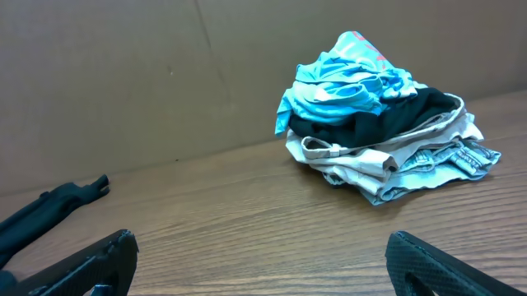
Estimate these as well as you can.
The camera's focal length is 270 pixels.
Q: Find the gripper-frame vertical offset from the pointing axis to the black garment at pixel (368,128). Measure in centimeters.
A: down: 4.9
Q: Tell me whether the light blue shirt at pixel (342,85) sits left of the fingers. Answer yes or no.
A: No
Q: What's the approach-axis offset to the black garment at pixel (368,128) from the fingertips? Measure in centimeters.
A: 25.0
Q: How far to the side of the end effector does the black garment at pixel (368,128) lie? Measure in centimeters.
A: right: 13.6
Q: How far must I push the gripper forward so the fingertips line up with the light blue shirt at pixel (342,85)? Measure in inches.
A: 12.7
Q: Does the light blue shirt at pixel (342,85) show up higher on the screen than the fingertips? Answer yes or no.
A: Yes
